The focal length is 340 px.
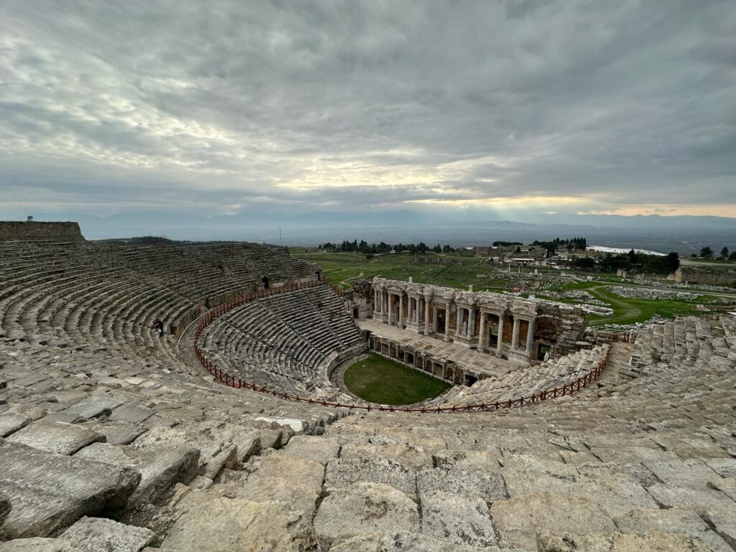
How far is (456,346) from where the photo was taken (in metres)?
30.0

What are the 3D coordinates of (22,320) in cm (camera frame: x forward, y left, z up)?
(1341, 1375, -176)

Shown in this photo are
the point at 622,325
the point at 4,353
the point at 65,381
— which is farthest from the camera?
the point at 622,325

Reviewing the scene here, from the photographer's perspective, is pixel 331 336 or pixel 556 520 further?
pixel 331 336

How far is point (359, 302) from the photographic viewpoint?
38.3 meters

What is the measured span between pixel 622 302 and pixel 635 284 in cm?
2554

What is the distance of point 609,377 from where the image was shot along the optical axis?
1525 cm

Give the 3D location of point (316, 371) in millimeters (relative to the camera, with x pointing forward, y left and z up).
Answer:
(25078, 3827, -7145)

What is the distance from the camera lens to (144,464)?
3592mm

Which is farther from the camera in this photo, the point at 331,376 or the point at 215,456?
the point at 331,376

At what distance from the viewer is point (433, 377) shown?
2733 cm

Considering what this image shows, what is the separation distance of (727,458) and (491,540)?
542cm

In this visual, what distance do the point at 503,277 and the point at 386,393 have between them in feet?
187

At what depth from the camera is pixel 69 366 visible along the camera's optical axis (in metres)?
9.73

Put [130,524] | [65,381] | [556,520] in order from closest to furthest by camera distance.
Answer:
[130,524] < [556,520] < [65,381]

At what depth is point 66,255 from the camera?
2291cm

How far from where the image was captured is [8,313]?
13.7 meters

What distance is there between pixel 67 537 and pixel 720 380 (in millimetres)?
16649

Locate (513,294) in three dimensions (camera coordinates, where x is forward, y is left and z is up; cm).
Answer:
(5550, -2399, -302)

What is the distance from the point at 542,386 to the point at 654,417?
7.12 m

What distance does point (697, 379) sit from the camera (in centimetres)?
1191

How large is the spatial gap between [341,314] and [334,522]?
30.8m

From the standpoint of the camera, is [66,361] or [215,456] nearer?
[215,456]
